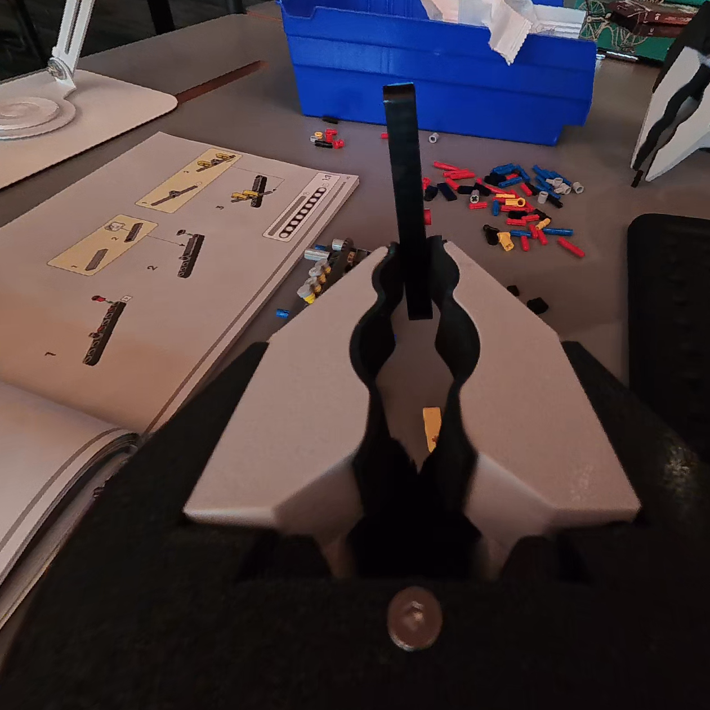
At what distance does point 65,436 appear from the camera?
0.21 m

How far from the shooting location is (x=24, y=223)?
13.28 inches

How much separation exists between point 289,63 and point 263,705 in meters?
0.65

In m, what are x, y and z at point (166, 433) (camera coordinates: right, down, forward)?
(-0.030, 0.012, 0.083)

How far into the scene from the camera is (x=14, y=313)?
0.925 feet

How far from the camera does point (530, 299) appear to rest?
10.97 inches

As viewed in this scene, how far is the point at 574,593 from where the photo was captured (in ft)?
0.17

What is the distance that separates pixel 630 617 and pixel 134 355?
258mm

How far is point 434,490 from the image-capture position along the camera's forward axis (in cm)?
21.1

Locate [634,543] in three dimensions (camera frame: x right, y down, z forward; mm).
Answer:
(38, 25, 59)

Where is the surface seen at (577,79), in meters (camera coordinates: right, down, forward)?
(0.204, -0.252, 0.357)

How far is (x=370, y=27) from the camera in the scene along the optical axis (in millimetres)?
365

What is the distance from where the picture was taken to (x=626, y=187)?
0.37 metres

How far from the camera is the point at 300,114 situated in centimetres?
45.8

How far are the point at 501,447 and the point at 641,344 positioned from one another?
22.4 cm
